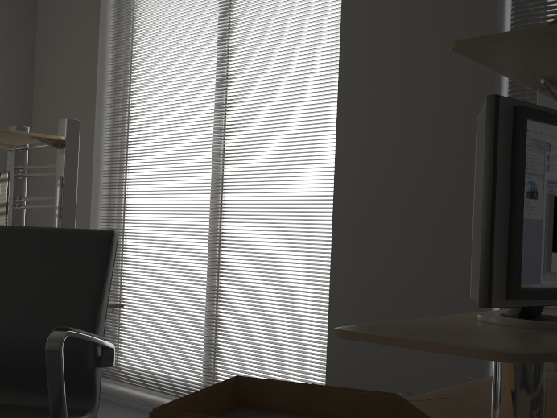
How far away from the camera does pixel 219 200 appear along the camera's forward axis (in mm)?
4002

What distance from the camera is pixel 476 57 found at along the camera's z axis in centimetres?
158

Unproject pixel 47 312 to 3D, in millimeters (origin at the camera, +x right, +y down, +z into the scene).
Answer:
(-708, 319, 2203)

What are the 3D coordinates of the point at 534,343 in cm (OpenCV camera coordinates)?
(41, 21, 112)

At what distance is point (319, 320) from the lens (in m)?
3.49

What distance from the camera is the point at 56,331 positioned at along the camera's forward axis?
1845 mm

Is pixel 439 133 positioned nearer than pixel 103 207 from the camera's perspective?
Yes

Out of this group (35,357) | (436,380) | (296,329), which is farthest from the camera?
(296,329)

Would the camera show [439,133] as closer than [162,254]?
Yes

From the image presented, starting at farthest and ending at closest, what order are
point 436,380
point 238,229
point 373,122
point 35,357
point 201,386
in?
point 201,386
point 238,229
point 373,122
point 436,380
point 35,357

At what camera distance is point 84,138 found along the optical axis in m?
4.82

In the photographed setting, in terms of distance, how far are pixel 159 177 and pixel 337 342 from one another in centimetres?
166

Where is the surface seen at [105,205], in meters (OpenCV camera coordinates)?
(-1.15, -0.02, 4.81)

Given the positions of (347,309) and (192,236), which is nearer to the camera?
(347,309)

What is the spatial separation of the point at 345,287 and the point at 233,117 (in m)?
1.25

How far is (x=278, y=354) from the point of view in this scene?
3.65m

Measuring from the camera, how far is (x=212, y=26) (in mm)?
4150

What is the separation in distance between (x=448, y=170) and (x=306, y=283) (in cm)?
97

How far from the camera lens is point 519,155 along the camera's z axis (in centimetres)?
126

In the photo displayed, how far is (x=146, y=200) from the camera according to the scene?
4634mm

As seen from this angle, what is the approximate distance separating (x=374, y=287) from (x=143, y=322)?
6.35 feet

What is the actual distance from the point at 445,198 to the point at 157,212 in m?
2.15

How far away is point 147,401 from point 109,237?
7.28 feet
